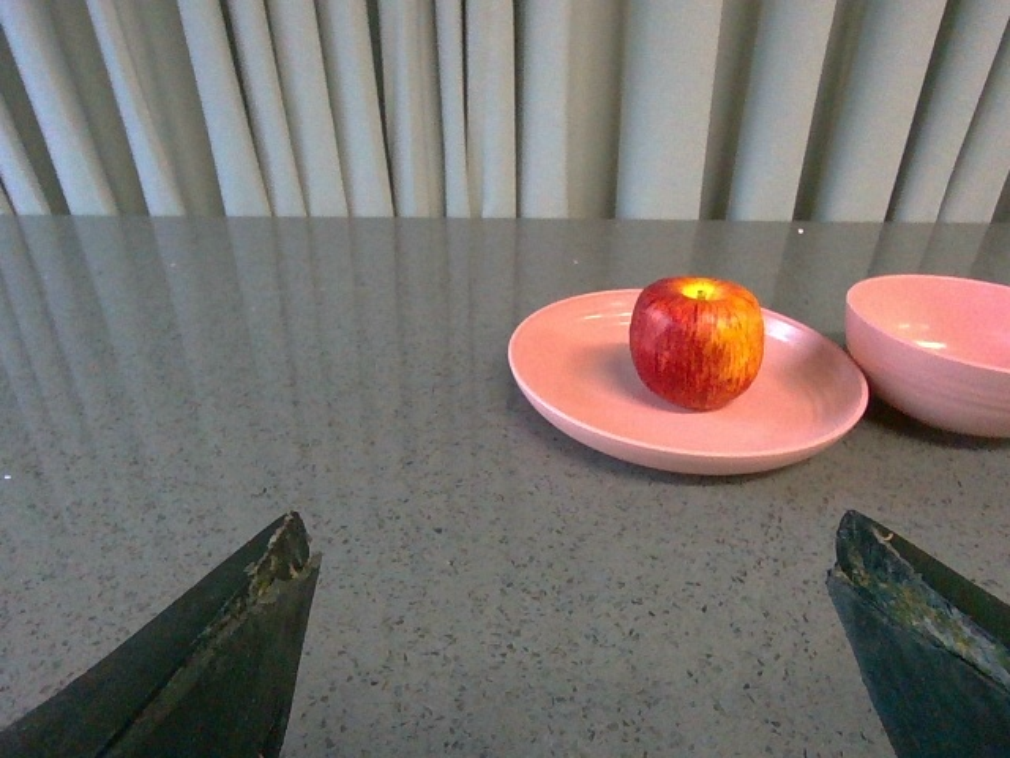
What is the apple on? A pink plate
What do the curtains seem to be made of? Fabric
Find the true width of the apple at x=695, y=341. 67mm.
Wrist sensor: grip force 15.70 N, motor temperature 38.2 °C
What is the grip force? The grip force is 15.70 N.
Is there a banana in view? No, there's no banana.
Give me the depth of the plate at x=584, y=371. 382mm.
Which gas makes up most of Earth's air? Nitrogen makes up most of Earth's air.
